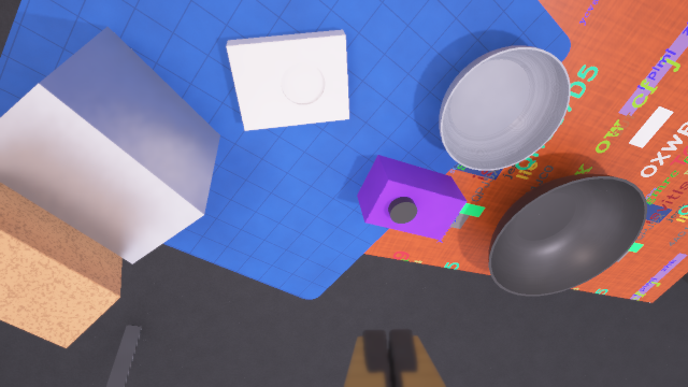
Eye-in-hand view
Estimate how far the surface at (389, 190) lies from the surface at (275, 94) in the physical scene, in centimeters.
13.6
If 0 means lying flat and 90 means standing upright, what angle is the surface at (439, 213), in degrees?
0
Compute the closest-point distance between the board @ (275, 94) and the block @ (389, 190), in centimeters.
5.9
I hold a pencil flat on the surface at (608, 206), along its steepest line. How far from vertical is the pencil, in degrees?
47
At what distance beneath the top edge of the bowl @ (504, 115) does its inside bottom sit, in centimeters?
3.2
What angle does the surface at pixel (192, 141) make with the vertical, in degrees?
0
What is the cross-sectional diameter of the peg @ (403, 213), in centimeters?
2.7
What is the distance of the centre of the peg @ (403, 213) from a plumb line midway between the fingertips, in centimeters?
17.4
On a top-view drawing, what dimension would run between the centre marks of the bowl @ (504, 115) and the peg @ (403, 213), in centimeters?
12.7
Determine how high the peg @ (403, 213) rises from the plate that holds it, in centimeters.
0.9
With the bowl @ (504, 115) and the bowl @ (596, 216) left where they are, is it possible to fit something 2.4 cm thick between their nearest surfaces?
yes
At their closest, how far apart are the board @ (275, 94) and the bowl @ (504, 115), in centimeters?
8.1
